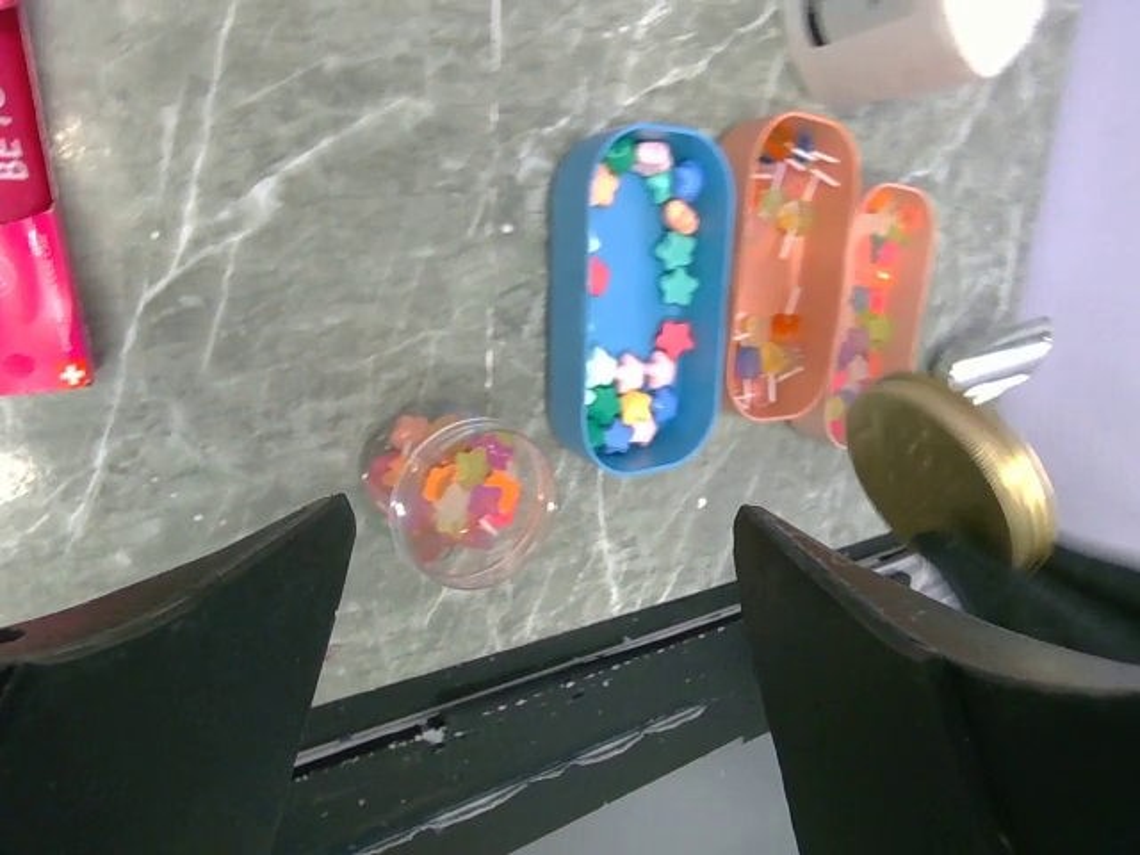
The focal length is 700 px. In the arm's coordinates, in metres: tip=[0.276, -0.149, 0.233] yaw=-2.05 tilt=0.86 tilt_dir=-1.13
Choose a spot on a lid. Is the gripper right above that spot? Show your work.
Lid: at (939, 464)
Where the gripper would land: (288, 376)
Error right in the image ≈ 0.161 m
Error up in the image ≈ -0.012 m
Image right, in the arm's axes = (cos(yaw), sin(yaw)) = (cos(-2.05), sin(-2.05)) = (-0.461, -0.887)
Image up, in the arm's axes = (-sin(yaw), cos(yaw)) = (0.887, -0.461)
Move = error right · image right + error up · image up = 0.161 · (-0.461, -0.887) + (-0.012) · (0.887, -0.461) = (-0.085, -0.137) m
New position = tip + move = (0.276, -0.149) + (-0.085, -0.137) = (0.191, -0.286) m
Distance to move = √((-0.085)² + (-0.137)²) = 0.161 m
Lined up (within 0.02 m)? 0.161 ≥ 0.02, so no
